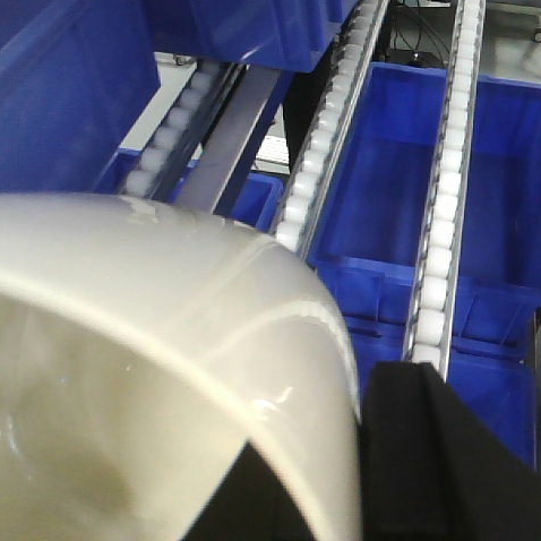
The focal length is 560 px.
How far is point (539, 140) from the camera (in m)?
1.000
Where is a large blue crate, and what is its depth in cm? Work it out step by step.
Location: (272, 32)
Edges: (153, 34), (334, 34)
Span in pixels = 334 − 153 = 181 px
Actual span ≈ 20.0 cm
Distance from the camera = focal length × actual span ÷ span in pixels = 560 × 20.0 ÷ 181 = 61.9 cm
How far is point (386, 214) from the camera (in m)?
0.980
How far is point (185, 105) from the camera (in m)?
0.650
